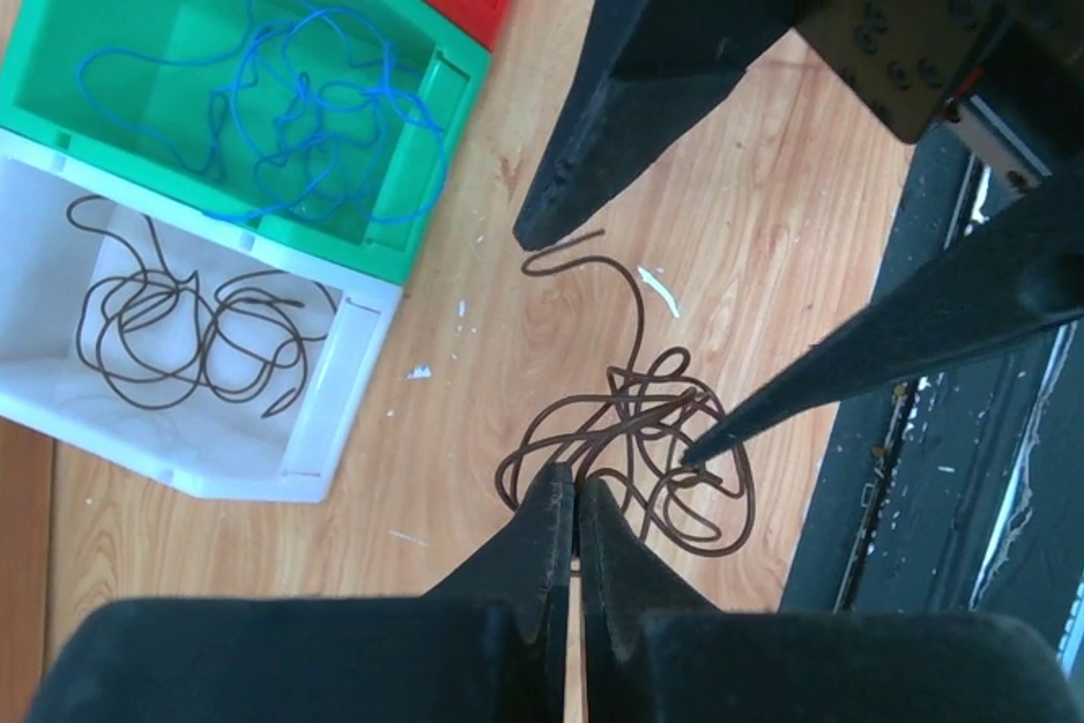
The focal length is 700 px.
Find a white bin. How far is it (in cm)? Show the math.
Location: (205, 445)
Endpoints: (98, 454), (195, 211)
Span in the image = √((195 - 98)² + (454 - 211)²) = 262 px
True span ≈ 11.9 cm
Depth = focal length · true span / span in the image = 700 · 11.9 / 262 = 31.8 cm
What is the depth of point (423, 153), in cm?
33.4
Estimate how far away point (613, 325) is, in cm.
38.0
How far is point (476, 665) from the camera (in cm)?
3.4
